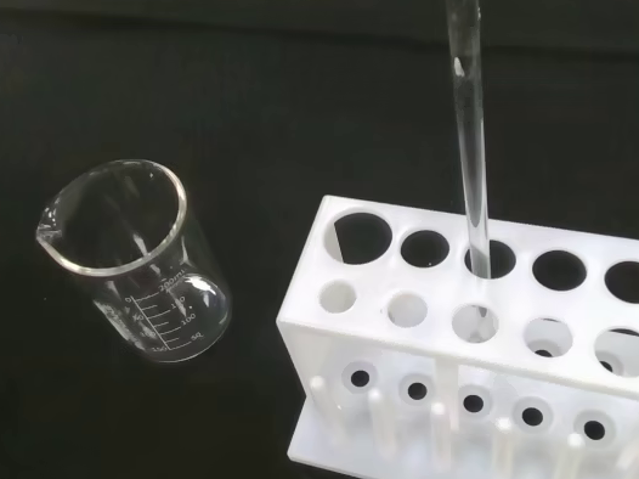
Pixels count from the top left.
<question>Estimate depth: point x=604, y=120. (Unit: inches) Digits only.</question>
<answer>18.3</answer>
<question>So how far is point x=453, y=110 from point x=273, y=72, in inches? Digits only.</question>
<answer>5.3</answer>
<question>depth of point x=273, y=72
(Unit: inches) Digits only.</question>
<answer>21.2</answer>
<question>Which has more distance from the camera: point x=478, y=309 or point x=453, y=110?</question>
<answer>point x=453, y=110</answer>
